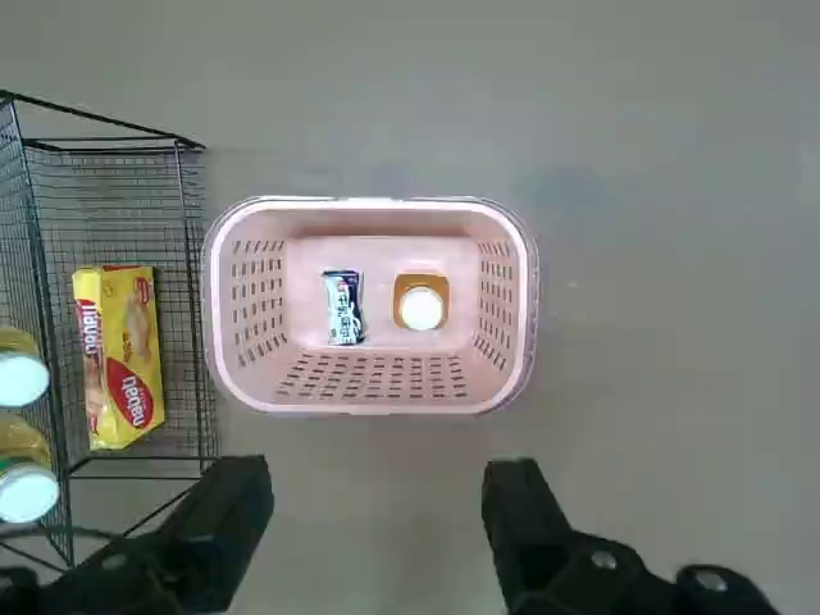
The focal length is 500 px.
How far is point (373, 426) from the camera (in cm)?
63.8
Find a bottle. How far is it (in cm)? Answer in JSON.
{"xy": [420, 309], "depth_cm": 44.8}
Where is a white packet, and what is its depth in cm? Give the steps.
Pixel: (340, 309)
Edges: (340, 271), (347, 345)
Size in pixels = √((347 - 340)² + (345 - 271)²) = 74 px
Real size ≈ 8.9 cm
Depth = focal length × real size / size in pixels = 500 × 8.9 / 74 = 60.1 cm
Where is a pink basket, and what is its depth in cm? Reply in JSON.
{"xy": [372, 383], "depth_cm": 52.6}
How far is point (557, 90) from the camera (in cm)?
57.8
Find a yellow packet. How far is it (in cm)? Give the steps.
Pixel: (118, 354)
Edges: (111, 266), (131, 444)
Size in pixels = √((131 - 111)² + (444 - 266)²) = 179 px
Real size ≈ 20.3 cm
Depth = focal length × real size / size in pixels = 500 × 20.3 / 179 = 56.7 cm
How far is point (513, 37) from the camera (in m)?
0.570
